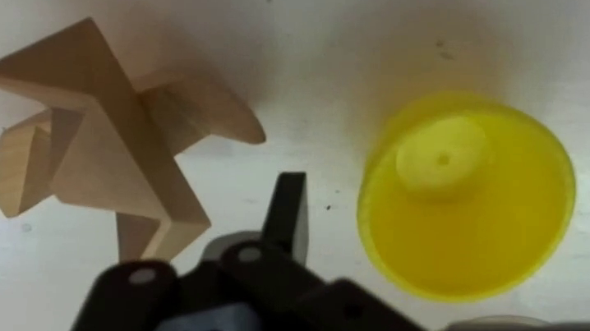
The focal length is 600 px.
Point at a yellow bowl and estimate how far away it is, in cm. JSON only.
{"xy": [466, 196], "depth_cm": 18.7}
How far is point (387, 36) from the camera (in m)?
0.177
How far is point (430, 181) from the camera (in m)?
0.190
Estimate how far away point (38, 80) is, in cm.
13.2
